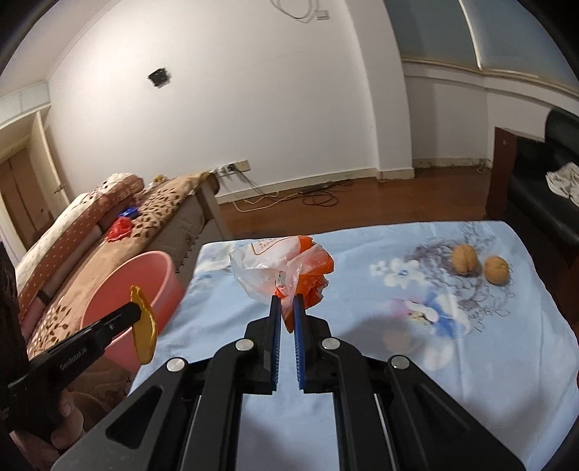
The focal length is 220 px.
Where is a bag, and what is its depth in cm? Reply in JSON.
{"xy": [286, 267], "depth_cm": 12.9}
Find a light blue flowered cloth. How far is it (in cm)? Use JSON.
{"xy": [401, 287], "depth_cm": 22.7}
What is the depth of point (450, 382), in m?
0.128
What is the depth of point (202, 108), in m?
1.360
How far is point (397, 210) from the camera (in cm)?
122.1
